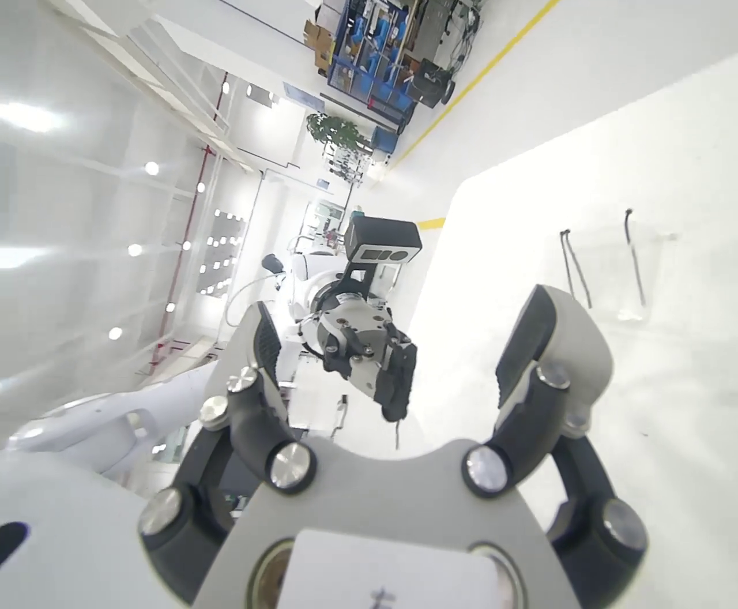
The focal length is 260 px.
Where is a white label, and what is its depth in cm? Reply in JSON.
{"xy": [331, 571], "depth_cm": 4.4}
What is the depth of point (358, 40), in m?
3.842
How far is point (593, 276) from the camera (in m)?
0.307
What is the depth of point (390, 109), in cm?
446.0
